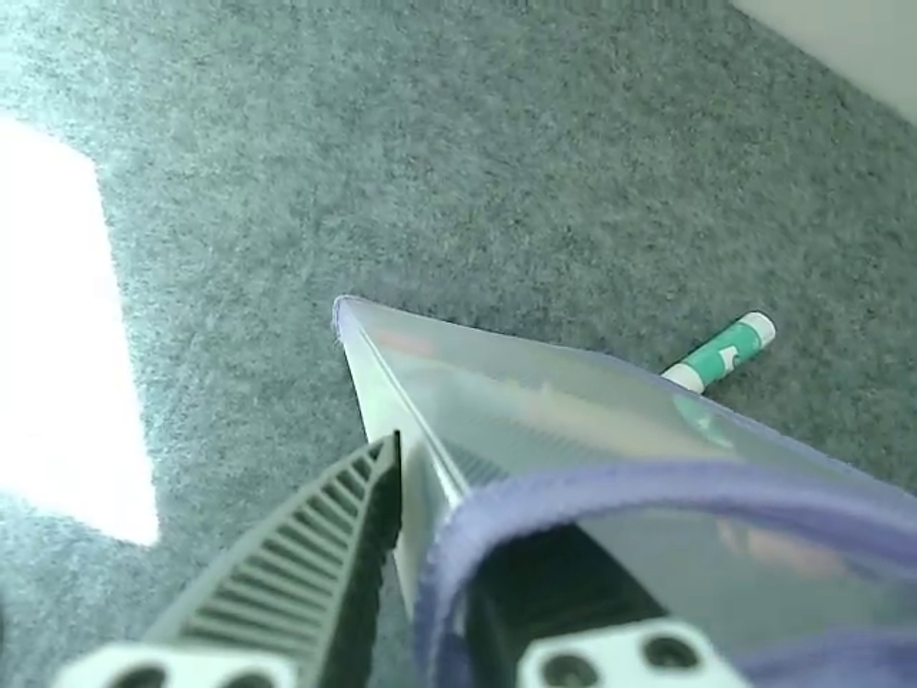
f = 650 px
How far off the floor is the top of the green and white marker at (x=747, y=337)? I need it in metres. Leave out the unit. 0.020
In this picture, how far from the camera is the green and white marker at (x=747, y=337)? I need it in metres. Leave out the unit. 0.348
